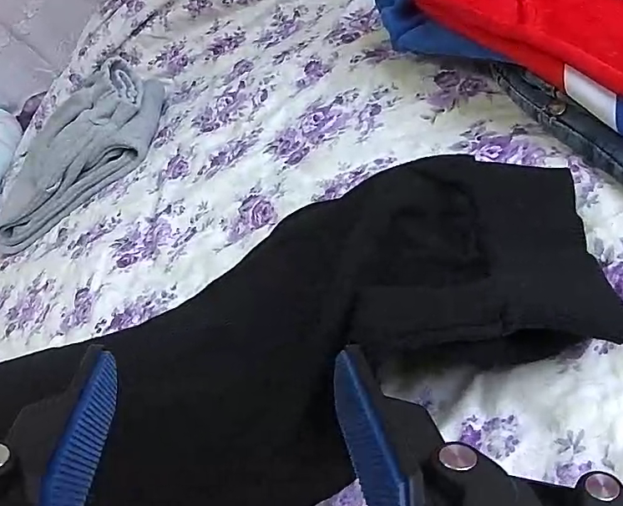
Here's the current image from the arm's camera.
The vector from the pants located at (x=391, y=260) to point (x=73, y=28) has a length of 0.828 m.
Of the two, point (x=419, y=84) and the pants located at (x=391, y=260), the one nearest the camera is the pants located at (x=391, y=260).
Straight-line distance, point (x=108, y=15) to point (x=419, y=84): 0.626 m.
